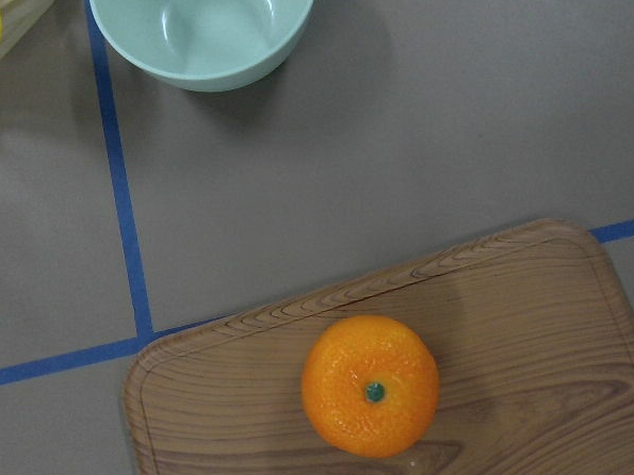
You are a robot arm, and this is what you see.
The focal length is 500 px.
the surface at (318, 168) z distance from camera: 0.326 meters
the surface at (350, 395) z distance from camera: 0.239 meters
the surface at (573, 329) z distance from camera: 0.291 meters
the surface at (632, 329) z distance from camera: 0.291 meters
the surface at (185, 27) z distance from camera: 0.337 meters
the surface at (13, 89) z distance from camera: 0.346 meters
